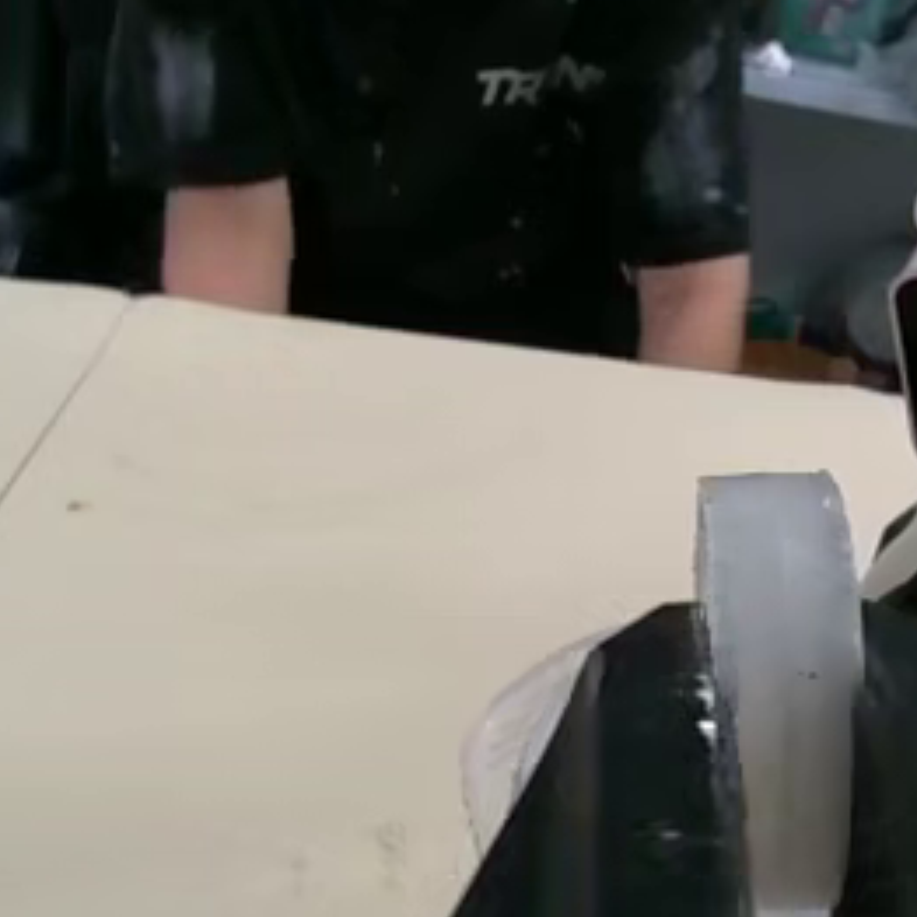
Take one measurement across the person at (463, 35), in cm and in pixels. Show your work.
True span ~ 39.4 cm
Edges: (113, 35), (740, 35)
Span in pixels = 740 - 113 = 627 px
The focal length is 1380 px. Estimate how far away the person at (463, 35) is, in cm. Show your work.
Distance = focal length * true span / span in pixels = 1380 * 39.4 / 627 = 86.7 cm
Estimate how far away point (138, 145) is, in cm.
85.2
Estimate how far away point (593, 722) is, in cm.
8.2
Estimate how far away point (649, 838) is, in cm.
7.1
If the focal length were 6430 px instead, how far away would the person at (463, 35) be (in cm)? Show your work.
Distance = focal length * true span / span in pixels = 6430 * 39.4 / 627 = 404.1 cm
